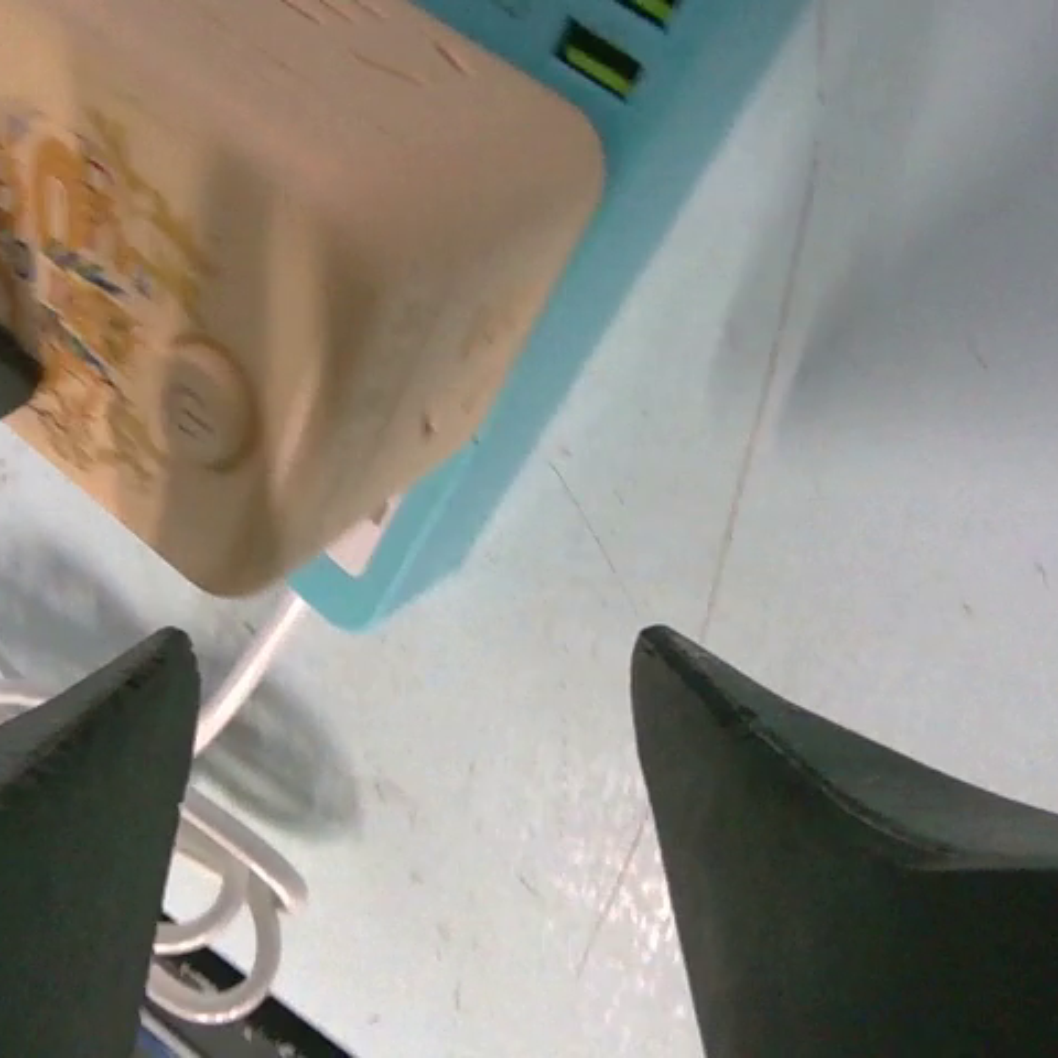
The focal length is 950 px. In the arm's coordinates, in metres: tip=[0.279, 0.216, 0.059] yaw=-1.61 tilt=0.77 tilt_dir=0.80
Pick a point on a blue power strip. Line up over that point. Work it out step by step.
Blue power strip: pixel (664, 76)
Going straight down, the gripper lands at: (566, 536)
Error right in the image ~ 0.027 m
Error up in the image ~ 0.080 m
Image right, in the arm's axes = (cos(yaw), sin(yaw)) = (cos(-1.61), sin(-1.61)) = (-0.039, -0.999)
Image up, in the arm's axes = (-sin(yaw), cos(yaw)) = (0.999, -0.039)
Move = error right * image right + error up * image up = 0.027 * (-0.039, -0.999) + 0.080 * (0.999, -0.039) = (0.079, -0.030) m
New position = tip + move = (0.279, 0.216) + (0.079, -0.030) = (0.358, 0.186) m
Length of the move = sqrt(0.079**2 + (-0.030)**2) = 0.085 m
Lined up already (within 0.02 m)? 0.085 >= 0.02, so no
